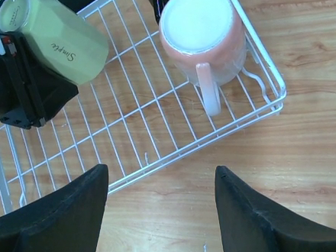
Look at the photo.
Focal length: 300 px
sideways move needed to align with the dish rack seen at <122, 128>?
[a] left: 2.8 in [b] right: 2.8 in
[a]
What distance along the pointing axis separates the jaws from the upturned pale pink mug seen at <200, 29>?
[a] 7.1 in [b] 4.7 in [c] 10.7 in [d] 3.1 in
[a]
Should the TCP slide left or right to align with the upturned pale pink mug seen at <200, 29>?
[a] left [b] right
[b]
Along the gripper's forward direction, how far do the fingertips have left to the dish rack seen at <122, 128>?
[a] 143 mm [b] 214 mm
[b]
